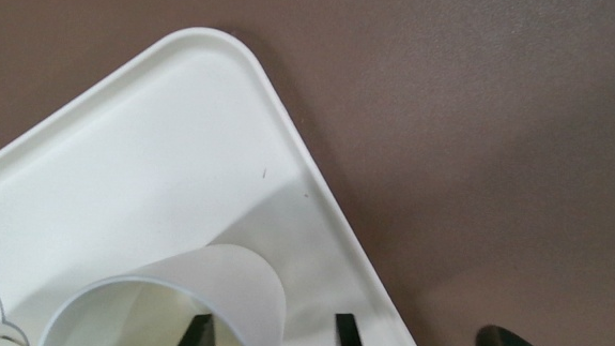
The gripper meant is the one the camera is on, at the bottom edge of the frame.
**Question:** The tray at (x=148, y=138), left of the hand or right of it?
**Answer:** Left.

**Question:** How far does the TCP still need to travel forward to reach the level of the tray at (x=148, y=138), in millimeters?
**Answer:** 51 mm.

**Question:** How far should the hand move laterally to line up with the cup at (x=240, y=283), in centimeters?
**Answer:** 1.2 cm to the left.

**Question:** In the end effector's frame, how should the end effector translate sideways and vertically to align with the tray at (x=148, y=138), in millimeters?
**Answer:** 64 mm to the left, 76 mm up.

